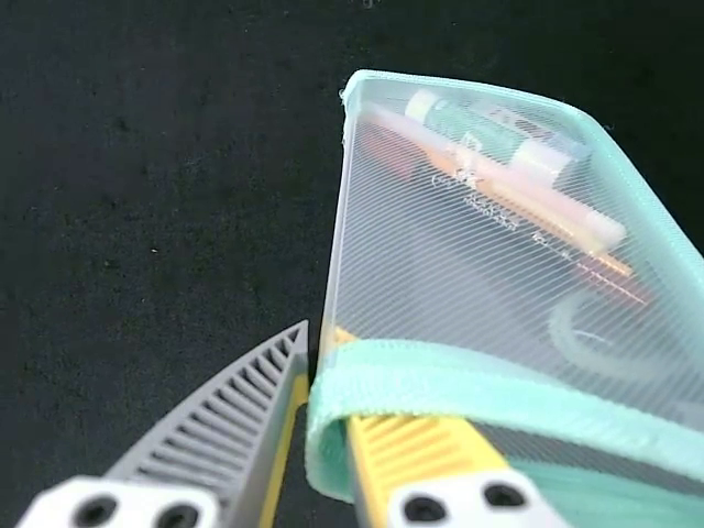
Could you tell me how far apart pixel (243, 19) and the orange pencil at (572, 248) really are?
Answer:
Roughly 20.1 cm.
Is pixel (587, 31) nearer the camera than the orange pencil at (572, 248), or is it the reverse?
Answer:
The orange pencil at (572, 248).
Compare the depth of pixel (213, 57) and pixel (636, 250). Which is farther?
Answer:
Pixel (213, 57).
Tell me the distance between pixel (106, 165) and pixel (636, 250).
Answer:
Roughly 25.4 cm.
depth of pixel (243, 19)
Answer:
Roughly 26.8 cm.
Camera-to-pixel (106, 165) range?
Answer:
Roughly 26.9 cm.
